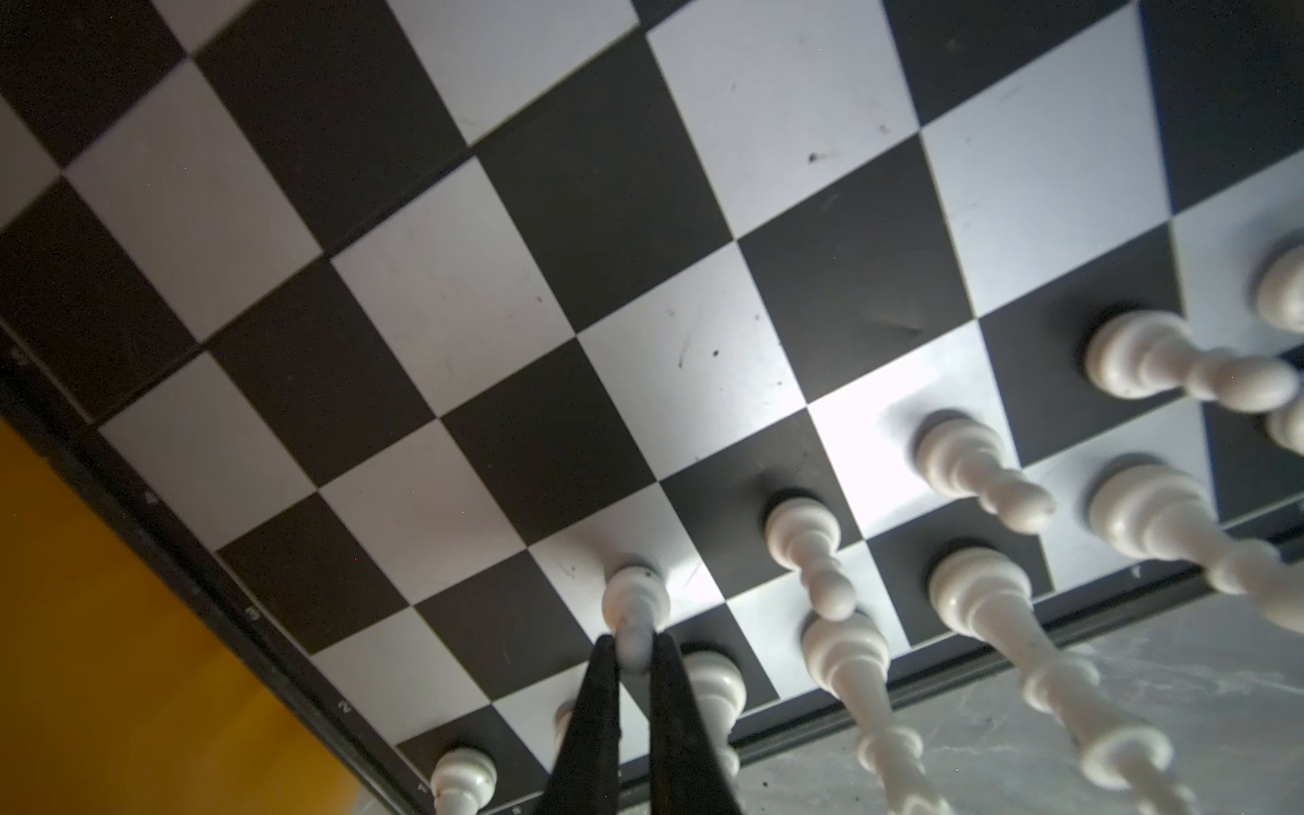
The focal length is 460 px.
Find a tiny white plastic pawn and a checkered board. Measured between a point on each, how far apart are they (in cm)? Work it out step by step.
Tiny white plastic pawn: pixel (803, 533), depth ≈ 9.6 cm
Checkered board: pixel (468, 290), depth ≈ 9.1 cm
Gap across the image ≈ 8.3 cm
Depth gap = 9.6 - 9.1 = 0.5 cm
Straight-line distance = sqrt(gap across the image^2 + depth gap^2) = sqrt(8.3^2 + 0.5^2) = 8.3 cm
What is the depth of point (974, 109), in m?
0.079
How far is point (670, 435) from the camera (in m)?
0.099
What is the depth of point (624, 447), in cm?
10.0
